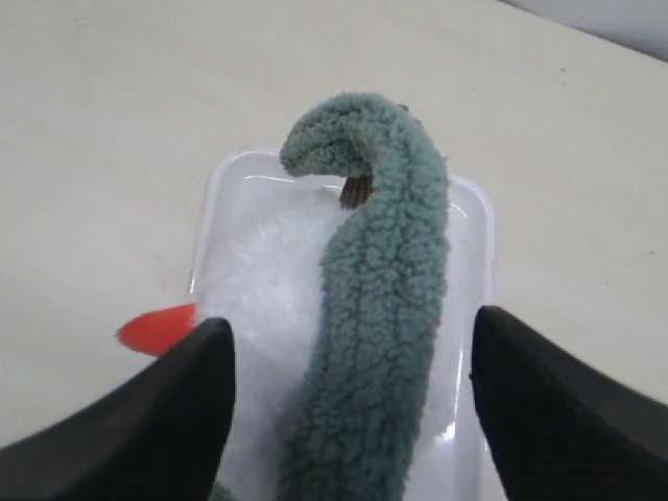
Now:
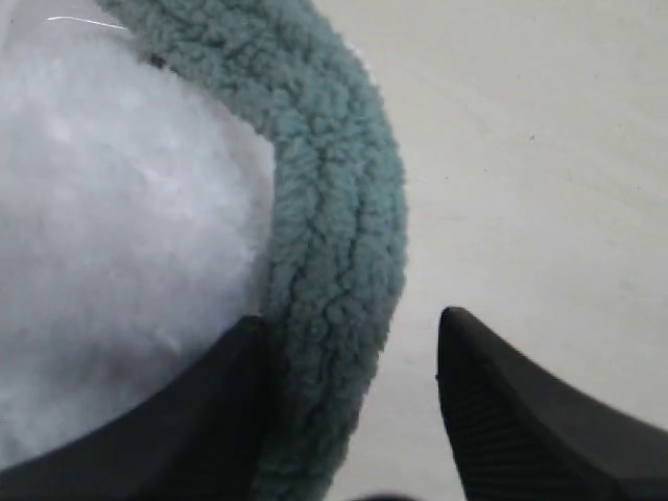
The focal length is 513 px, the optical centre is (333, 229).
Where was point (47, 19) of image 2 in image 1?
[245, 178]
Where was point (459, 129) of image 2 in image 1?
[582, 246]
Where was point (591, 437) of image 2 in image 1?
on the gripper
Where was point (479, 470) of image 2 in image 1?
on the gripper
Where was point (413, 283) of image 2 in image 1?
hidden
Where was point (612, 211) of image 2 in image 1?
out of view
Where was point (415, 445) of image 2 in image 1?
out of view
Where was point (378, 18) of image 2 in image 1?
[498, 155]
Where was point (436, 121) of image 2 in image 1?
[559, 239]
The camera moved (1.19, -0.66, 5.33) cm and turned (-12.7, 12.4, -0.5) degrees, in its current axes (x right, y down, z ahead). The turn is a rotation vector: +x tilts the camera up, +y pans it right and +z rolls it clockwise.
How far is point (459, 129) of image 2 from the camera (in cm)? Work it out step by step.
In image 1: (582, 246)
Lens distortion: small
With the camera's turn undone = (582, 246) rotated by (12.7, -12.4, 0.5) degrees = (459, 135)
Shift in y = 135 - 129 = 6 px, too small to triangulate
Depth: about 33.2 cm
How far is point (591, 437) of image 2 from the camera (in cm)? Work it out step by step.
In image 1: it moves with the camera, so can't triangulate
Depth: about 6.4 cm
